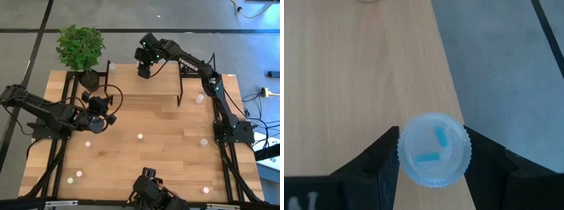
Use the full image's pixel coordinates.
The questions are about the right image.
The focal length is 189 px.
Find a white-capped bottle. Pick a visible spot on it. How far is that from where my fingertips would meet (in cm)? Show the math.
Where the fingertips would meet: at (431, 136), depth ~ 10.9 cm
White-capped bottle: at (434, 148), depth ~ 8.0 cm
Forward = object depth - fingertip depth = 8.0 - 10.9 = -2.9 cm
Right of the fingertips ~ -0.2 cm
Down from the fingertips ~ 0.0 cm
Straight-line distance = sqrt(forward**2 + right**2 + down**2) = sqrt((-2.9)**2 + (-0.2)**2 + 0.0**2) = 2.9 cm
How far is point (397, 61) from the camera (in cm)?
15.6
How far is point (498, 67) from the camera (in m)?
1.284
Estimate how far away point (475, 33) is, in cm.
132.9
